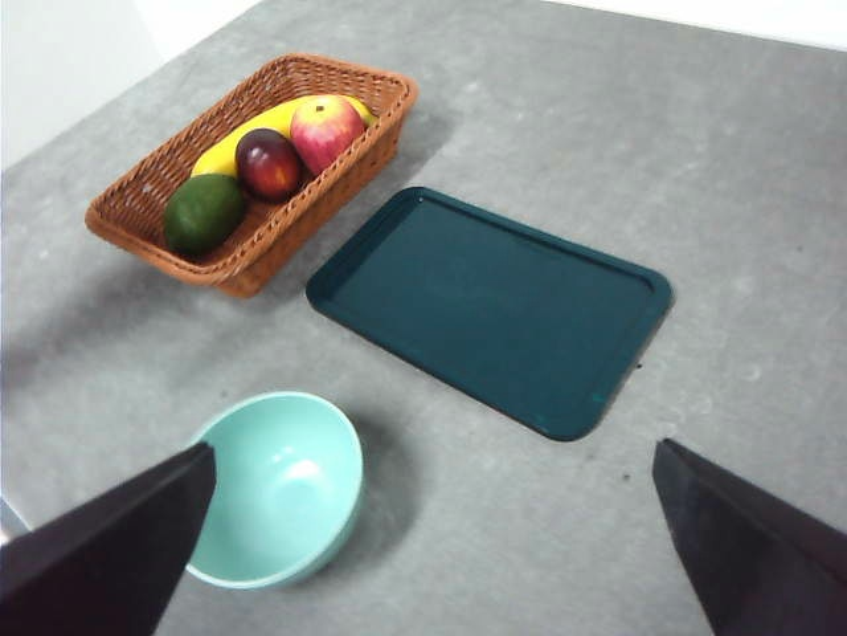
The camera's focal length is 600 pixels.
To grasp the dark green tray at x=492, y=309, the jaws have to slide right.
Measured from the fingertips, the teal bowl at x=279, y=489 is 0.309 metres away.
From the viewpoint of this photo, the dark green tray at x=492, y=309 is 0.471 metres away.
